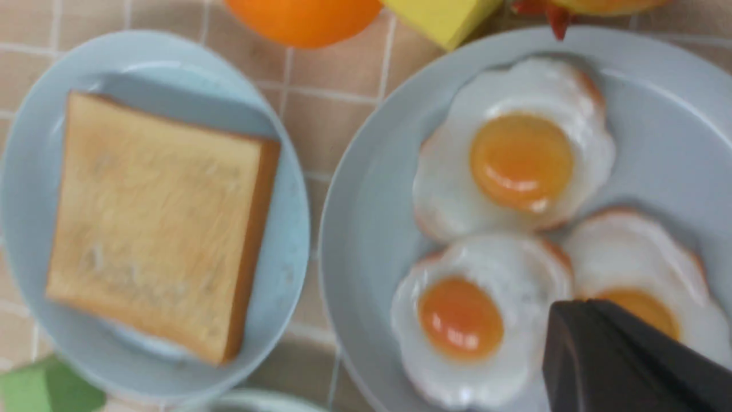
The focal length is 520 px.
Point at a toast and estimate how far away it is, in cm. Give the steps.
Position in the image: (168, 181)
Opposite edges: (134, 328), (174, 121)
Size in pixels = √((174 - 134)² + (328 - 121)²) = 211 px
True size ≈ 10.9 cm
Depth = focal length · true size / size in pixels = 520 · 10.9 / 211 = 26.9 cm
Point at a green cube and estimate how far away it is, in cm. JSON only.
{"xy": [42, 388], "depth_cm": 27.4}
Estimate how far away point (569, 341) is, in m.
0.095
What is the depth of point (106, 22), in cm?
27.7
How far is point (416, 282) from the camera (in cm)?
23.0
